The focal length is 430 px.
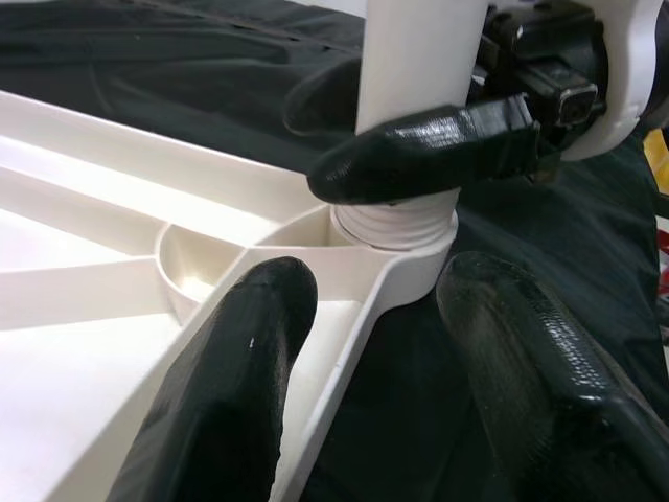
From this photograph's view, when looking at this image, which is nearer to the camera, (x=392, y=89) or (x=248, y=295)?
(x=248, y=295)

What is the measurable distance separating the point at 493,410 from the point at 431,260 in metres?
0.082

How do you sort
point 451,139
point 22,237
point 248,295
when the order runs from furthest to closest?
point 22,237
point 451,139
point 248,295

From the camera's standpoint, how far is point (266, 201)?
0.190 meters

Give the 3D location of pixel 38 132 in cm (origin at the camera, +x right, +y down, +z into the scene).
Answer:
(-15.4, -6.0, 21.6)

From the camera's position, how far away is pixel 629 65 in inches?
5.06

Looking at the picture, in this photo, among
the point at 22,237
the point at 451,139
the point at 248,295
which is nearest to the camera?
the point at 248,295

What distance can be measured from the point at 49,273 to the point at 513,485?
0.154m

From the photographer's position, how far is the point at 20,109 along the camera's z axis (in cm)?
21.3

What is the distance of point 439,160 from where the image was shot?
11.8 centimetres

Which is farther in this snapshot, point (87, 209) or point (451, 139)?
point (87, 209)

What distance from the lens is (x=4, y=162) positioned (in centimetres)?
20.9

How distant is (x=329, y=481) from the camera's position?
113mm

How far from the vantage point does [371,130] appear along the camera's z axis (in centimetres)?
12.3

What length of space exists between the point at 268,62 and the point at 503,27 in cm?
23.5

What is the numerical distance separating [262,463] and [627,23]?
15.1 centimetres

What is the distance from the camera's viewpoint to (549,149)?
0.134 meters

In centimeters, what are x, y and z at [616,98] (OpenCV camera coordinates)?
(8.8, -4.8, 13.5)

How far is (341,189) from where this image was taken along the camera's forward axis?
0.130m

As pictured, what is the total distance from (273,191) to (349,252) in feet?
0.179

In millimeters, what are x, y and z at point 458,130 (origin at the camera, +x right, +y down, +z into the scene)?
(33, -33, 118)

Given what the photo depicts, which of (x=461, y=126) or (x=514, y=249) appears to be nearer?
(x=461, y=126)

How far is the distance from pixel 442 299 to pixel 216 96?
0.748 feet
